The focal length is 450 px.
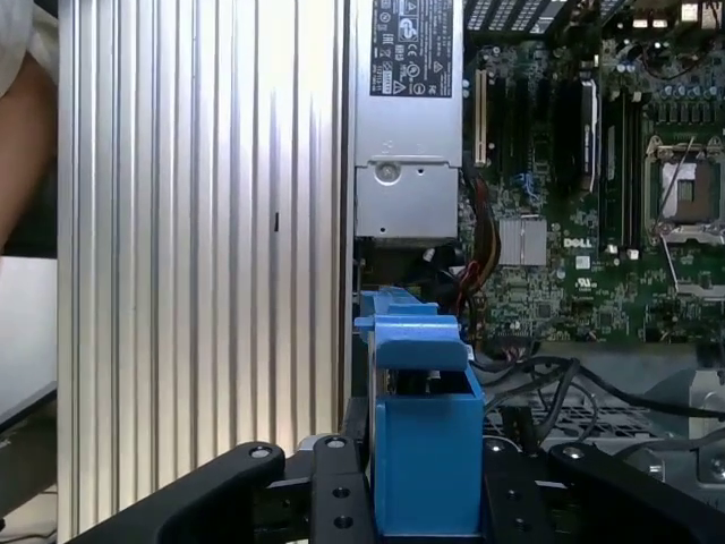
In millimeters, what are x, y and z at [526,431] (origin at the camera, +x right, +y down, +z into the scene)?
(84, 78, 227)

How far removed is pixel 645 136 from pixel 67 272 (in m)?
0.564

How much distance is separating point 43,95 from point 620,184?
0.607m

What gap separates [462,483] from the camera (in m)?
0.098

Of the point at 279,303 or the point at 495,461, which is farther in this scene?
the point at 279,303

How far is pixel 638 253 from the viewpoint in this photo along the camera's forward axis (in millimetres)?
403

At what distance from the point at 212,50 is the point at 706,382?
516mm

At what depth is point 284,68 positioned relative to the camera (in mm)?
437

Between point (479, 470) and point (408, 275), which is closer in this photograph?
point (479, 470)

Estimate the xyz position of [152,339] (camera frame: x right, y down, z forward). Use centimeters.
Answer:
(-20.3, 6.0, 43.3)

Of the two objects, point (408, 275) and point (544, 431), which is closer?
point (544, 431)

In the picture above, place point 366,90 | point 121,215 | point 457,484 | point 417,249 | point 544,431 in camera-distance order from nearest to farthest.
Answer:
point 457,484 < point 544,431 < point 366,90 < point 417,249 < point 121,215

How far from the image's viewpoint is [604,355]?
1.407 ft

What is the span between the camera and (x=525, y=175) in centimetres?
40.9

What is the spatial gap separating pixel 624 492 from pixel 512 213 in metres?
0.349

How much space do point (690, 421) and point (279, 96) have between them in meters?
0.448

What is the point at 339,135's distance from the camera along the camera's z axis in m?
0.440

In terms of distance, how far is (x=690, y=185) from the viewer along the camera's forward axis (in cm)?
41.4

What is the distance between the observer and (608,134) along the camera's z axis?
0.402m

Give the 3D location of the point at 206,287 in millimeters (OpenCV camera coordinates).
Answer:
(-150, 9, 433)

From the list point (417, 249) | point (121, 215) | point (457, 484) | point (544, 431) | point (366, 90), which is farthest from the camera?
point (121, 215)

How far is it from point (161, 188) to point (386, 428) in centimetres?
40.5

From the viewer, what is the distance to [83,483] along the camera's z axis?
1.393 feet
